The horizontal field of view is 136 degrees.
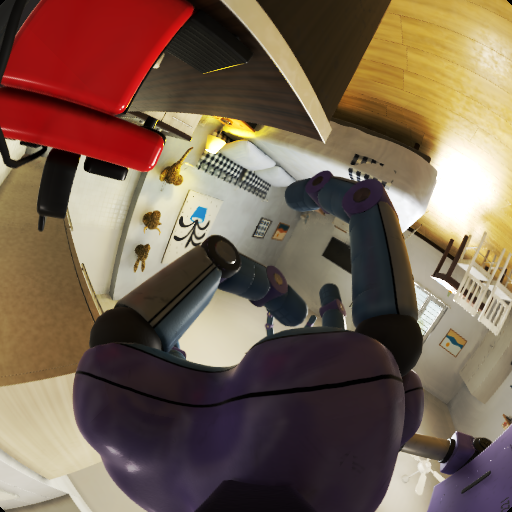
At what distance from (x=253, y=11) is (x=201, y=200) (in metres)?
2.50

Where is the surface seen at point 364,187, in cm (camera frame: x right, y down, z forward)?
(4.9, -3.1, 8.5)

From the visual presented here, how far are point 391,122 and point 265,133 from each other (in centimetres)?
111.5

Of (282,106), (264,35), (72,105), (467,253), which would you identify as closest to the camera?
(72,105)

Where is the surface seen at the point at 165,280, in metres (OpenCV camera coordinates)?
(-0.031, 0.008, 0.069)

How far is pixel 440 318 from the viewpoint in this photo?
3430mm

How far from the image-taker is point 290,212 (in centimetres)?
458.7

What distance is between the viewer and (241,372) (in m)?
0.03

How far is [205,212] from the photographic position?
266.1 cm

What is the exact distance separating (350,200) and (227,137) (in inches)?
102.08

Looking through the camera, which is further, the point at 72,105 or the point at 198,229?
the point at 198,229

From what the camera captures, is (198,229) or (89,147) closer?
(89,147)

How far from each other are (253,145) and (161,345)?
7.456 feet

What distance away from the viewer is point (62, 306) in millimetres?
293

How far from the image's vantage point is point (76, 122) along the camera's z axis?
0.383ft

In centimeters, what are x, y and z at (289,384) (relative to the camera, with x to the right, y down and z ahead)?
(0.5, 1.8, 2.6)

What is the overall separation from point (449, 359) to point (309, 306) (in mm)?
3858

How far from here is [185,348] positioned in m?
2.17

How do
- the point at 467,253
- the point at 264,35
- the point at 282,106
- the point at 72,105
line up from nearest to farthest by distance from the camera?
the point at 72,105, the point at 264,35, the point at 282,106, the point at 467,253

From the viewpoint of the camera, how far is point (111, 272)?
2143 mm

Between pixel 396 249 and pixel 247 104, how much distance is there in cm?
44.4

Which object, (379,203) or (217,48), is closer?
(379,203)

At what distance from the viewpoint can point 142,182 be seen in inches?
71.84
